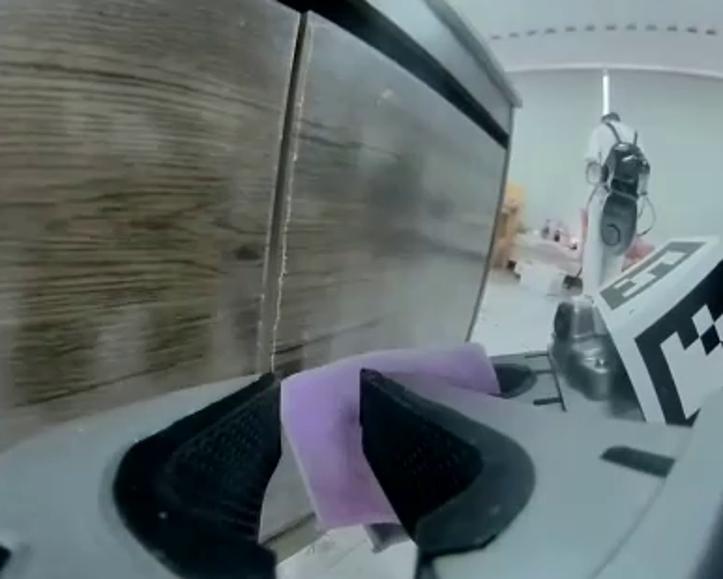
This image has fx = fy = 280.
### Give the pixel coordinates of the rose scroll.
I can't spot any rose scroll.

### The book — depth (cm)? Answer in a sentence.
I can't spot any book.

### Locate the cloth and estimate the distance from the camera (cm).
(411, 364), 16.5 cm

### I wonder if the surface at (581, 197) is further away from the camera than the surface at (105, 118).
yes

